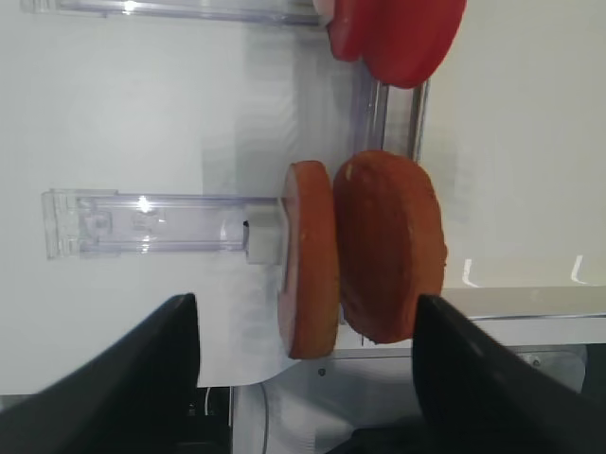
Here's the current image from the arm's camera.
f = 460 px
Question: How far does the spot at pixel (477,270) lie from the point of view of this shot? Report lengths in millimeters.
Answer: 310 millimeters

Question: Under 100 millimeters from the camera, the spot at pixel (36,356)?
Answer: no

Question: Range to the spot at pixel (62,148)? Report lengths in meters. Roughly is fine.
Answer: 0.25 meters

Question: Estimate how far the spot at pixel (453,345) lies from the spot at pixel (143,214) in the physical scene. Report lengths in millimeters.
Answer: 213 millimeters

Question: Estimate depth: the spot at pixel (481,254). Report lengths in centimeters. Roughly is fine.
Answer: 31 centimeters

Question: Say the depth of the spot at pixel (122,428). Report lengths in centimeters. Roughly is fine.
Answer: 7 centimeters

